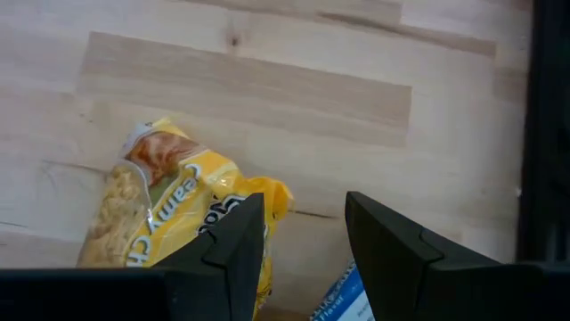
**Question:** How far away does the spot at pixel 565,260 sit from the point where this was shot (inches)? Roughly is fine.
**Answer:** Its depth is about 7 in.

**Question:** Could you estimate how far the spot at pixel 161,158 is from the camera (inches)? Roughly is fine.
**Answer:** The depth is 6 in.

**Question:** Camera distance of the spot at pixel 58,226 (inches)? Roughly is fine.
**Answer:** Somewhere near 7 in.

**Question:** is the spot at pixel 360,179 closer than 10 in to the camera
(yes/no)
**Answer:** yes

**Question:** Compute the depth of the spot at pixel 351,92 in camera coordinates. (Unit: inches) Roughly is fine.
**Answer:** 8 in from the camera.

